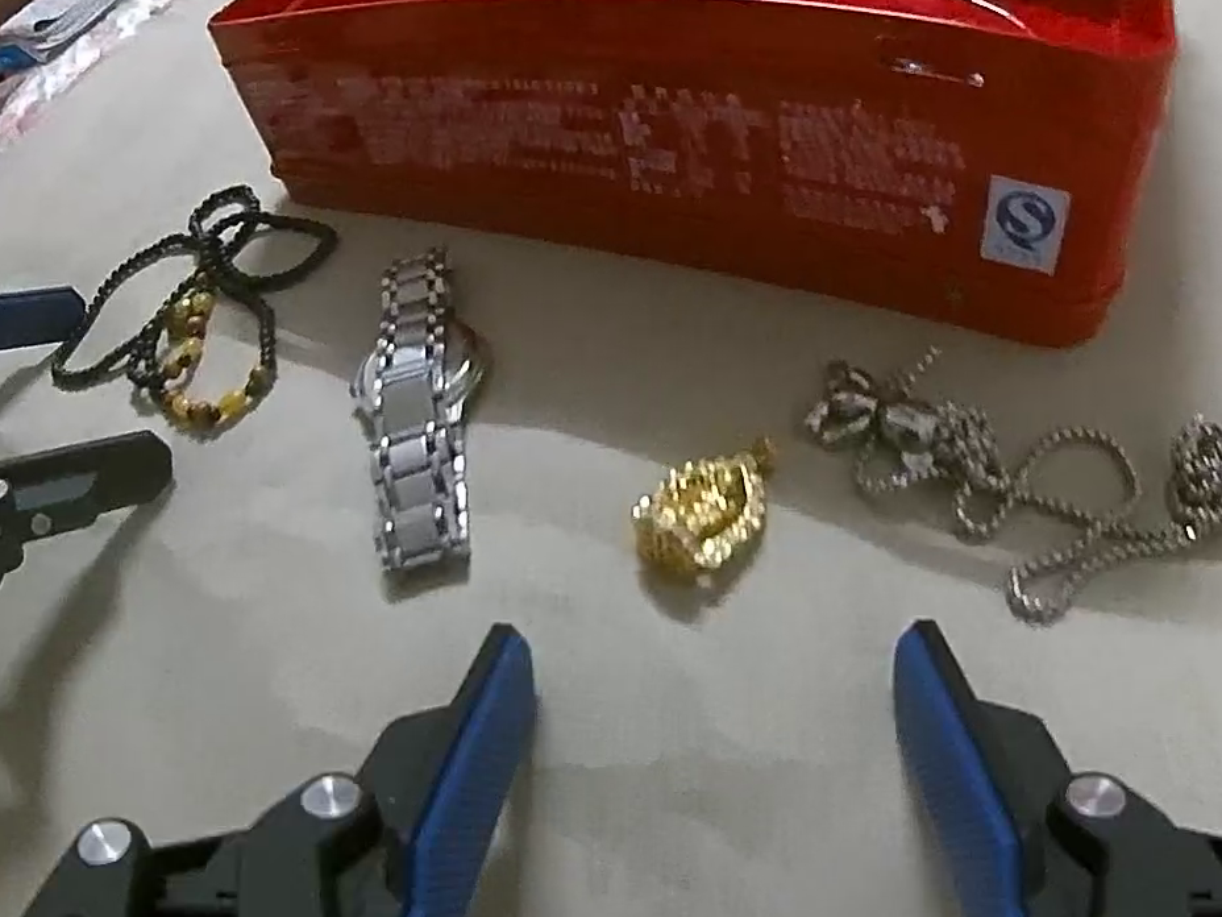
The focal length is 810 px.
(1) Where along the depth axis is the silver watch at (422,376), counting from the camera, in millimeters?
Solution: 160 millimeters.
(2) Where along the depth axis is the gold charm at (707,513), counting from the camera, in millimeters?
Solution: 137 millimeters.
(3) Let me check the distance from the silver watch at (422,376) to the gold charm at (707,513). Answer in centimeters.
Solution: 6.9 centimeters.
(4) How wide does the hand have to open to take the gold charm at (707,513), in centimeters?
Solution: 2.4 centimeters.
